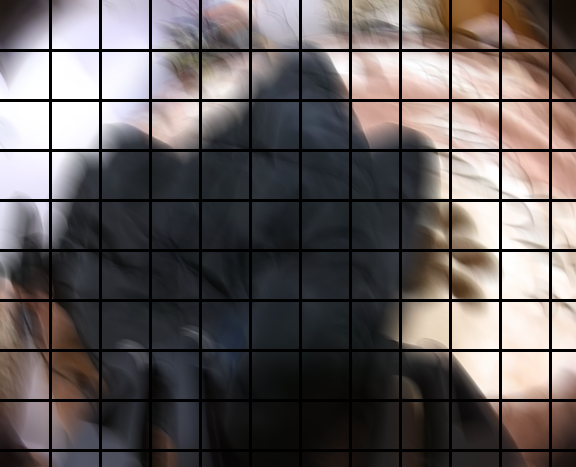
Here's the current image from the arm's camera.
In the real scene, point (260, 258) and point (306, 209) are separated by 30 mm, point to point.
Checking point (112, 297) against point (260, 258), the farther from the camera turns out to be point (112, 297).
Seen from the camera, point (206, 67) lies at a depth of 1326 mm.
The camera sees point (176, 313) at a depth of 115 mm.
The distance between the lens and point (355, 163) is 91 mm.
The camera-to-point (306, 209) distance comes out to 88 mm.
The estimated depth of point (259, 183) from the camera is 108 mm.
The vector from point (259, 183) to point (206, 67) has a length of 1987 mm.
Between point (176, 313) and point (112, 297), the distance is 62 mm.
